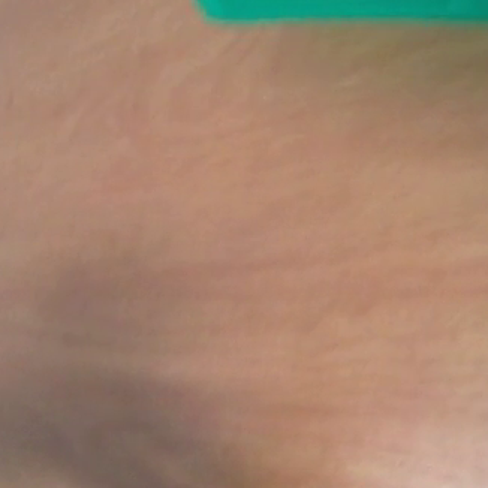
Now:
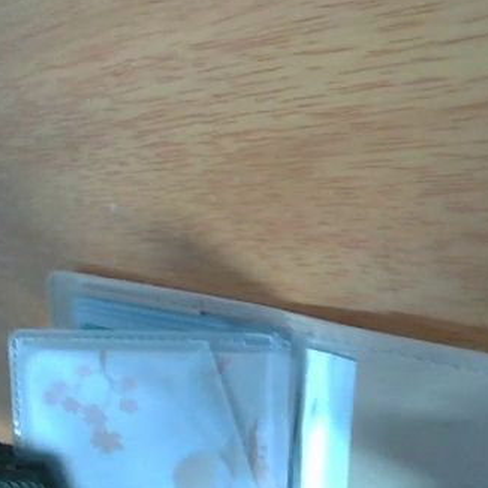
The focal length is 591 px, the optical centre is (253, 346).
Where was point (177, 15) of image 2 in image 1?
[241, 412]
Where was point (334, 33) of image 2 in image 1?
[304, 443]
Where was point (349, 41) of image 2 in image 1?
[310, 447]
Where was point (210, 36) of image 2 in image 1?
[255, 425]
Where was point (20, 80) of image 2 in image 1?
[161, 407]
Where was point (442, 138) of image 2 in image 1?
out of view
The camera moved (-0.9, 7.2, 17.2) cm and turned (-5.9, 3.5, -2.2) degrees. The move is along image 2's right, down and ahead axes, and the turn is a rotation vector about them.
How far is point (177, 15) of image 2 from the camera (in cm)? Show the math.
Same point in image 1: (241, 412)
Lens distortion: small
Corrected for the turn = (241, 412) rotated by (5.9, -3.5, 2.2) degrees = (204, 350)
Shift in y = 350 - 15 = 335 px
Pixels from centre = 350 - 346 = 4 px
Depth = (focal length * move down - pixels from centre * move ahead) / shift = (591 * 7.2 - 4 * 17.2) / 335 = (4255.2 - 68.8) / 335 = 4186.4 / 335 = 12.5 cm
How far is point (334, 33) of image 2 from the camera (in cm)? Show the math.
Same point in image 1: (304, 443)
Lens distortion: small
Corrected for the turn = (304, 443) rotated by (5.9, -3.5, 2.2) degrees = (265, 382)
Shift in y = 382 - 33 = 349 px
Pixels from centre = 382 - 346 = 36 px
Depth = (focal length * move down - pixels from centre * move ahead) / shift = (591 * 7.2 - 36 * 17.2) / 349 = (4255.2 - 619.2) / 349 = 3636 / 349 = 10.4 cm
